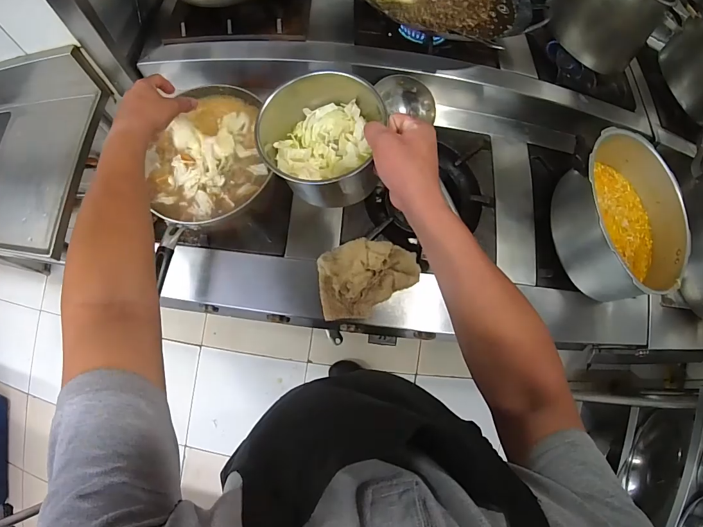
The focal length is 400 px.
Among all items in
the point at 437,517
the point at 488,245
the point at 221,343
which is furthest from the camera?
the point at 221,343

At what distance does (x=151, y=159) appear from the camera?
0.663 m

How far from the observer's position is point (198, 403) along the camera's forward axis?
1313mm

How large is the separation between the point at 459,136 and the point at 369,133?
42.2cm

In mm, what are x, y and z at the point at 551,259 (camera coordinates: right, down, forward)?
(402, -5, 710)

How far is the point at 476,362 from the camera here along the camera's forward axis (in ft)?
1.262

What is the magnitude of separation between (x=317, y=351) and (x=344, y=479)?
1171 millimetres

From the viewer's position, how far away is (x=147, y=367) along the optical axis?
25.3 centimetres

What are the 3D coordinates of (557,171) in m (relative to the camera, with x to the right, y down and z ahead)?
(0.453, -0.186, 0.746)

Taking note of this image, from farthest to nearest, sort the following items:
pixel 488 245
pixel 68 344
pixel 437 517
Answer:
pixel 488 245 > pixel 68 344 > pixel 437 517

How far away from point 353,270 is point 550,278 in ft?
1.313

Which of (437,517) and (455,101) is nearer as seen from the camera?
(437,517)

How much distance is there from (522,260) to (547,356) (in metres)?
0.429

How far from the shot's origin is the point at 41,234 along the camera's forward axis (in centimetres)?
60.0

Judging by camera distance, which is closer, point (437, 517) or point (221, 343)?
point (437, 517)

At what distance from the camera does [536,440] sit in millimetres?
285

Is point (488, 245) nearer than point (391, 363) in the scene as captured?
Yes

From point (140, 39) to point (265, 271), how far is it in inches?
22.82

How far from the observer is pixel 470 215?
75.3 centimetres

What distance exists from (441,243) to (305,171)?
20.2cm

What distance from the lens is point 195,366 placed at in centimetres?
134.2

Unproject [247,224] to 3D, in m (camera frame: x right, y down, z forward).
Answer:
(-0.186, -0.071, 0.689)

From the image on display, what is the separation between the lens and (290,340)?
140.5cm
